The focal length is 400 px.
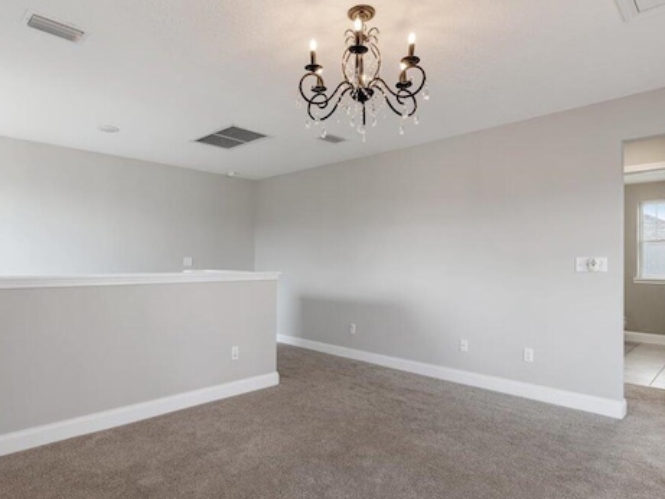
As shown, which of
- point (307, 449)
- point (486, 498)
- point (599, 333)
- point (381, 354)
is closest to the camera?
point (486, 498)

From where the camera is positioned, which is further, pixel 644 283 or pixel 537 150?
pixel 644 283

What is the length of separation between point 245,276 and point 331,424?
5.26 ft

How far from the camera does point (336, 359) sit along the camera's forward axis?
5189mm

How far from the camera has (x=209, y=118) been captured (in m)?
3.92

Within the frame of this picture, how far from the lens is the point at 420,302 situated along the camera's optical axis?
185 inches

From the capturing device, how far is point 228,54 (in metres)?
2.70

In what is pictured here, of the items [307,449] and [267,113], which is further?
[267,113]

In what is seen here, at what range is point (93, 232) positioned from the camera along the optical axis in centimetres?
501

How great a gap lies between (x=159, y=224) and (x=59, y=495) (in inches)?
162

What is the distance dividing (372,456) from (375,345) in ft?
8.16

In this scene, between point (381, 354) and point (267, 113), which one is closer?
point (267, 113)

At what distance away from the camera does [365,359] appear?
5143 millimetres

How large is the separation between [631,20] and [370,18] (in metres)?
1.48

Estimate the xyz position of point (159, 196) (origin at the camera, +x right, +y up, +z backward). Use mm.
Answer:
(-2474, 741, -5654)

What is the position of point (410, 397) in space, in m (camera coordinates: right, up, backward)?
(0.72, -1.39, -3.79)

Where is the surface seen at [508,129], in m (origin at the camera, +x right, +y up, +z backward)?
(1.72, 1.17, -4.11)

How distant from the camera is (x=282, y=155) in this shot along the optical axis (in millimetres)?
5229

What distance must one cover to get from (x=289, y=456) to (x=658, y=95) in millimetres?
3875

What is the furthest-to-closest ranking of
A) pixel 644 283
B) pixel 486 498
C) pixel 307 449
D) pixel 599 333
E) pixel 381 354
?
pixel 644 283 → pixel 381 354 → pixel 599 333 → pixel 307 449 → pixel 486 498

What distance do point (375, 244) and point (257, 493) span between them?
11.3 feet

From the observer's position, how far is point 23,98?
11.2ft

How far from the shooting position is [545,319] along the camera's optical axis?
3.81m
